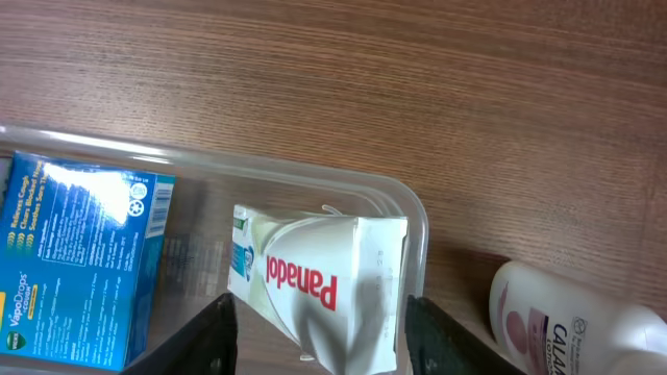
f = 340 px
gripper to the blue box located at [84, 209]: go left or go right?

The answer is left.

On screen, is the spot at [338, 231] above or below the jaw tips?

The spot at [338, 231] appears above the jaw tips in the image.

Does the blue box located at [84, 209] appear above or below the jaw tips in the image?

The blue box located at [84, 209] appears above the jaw tips in the image.

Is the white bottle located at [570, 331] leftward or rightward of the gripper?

It's right for the white bottle located at [570, 331].

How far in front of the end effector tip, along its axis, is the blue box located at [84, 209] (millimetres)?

88 mm ahead.

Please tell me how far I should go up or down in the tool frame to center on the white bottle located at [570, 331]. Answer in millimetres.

Move 40 mm down.

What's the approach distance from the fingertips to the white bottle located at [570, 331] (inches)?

Roughly 1.1 in.

